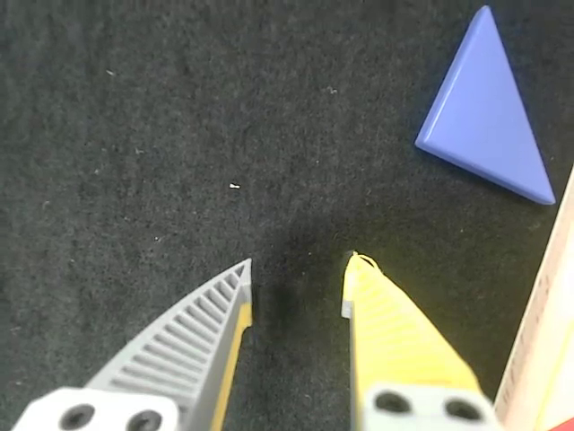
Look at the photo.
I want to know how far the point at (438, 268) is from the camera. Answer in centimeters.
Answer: Its depth is about 13.9 cm.
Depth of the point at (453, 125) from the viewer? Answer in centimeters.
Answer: About 13.1 cm.
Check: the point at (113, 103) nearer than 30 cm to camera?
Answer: yep
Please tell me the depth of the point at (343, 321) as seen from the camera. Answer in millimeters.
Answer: Approximately 139 mm.
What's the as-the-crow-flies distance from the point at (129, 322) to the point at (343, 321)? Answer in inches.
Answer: It comes to 2.9 in.
